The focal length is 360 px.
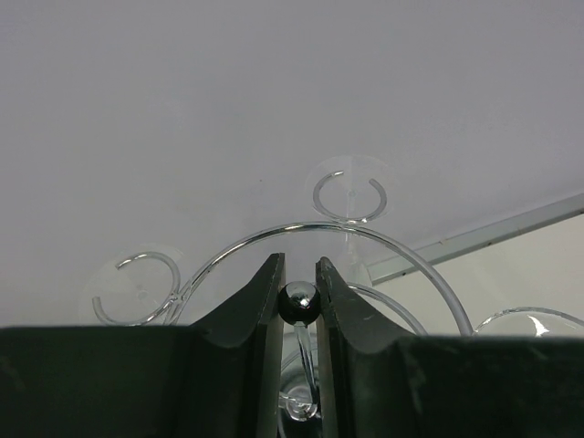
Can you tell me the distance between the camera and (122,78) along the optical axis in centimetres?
21.3

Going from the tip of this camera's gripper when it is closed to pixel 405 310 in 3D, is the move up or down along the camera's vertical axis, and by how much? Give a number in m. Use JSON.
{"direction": "down", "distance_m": 0.085}

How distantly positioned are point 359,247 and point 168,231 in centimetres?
22.3

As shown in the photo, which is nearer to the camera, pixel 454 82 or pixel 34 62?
pixel 34 62

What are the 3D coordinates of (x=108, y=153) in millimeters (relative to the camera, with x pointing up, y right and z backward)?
(46, -131, -246)

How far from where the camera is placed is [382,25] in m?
0.237

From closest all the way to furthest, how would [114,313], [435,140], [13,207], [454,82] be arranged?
[13,207] < [454,82] < [435,140] < [114,313]

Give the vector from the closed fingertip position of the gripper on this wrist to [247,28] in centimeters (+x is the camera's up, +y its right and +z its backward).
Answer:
(13.4, -3.0, -6.4)

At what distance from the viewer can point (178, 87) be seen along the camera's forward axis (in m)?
0.226

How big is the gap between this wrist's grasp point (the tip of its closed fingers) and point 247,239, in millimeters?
213

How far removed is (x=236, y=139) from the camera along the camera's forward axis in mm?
268

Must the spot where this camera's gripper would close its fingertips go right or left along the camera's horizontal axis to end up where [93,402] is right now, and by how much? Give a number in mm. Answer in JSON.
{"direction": "left", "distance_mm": 18}

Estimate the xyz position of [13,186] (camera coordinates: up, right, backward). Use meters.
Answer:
(0.023, -0.194, -0.242)

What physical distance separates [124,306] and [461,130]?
0.384m

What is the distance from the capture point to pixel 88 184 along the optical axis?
0.849 feet

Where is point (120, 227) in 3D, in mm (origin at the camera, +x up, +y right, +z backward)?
(-7, -147, -297)

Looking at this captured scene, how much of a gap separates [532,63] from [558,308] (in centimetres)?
27.1

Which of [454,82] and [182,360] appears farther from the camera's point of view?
[454,82]

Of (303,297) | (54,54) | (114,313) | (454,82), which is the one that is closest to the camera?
(303,297)

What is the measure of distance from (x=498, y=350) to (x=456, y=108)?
32.6cm

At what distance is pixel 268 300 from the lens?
9.6 centimetres

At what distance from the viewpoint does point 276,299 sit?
0.099 meters

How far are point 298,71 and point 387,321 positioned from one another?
205 mm

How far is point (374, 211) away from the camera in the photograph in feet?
1.271

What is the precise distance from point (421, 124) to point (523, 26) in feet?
0.331

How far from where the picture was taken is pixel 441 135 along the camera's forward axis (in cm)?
33.2

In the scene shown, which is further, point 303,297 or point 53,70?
point 53,70
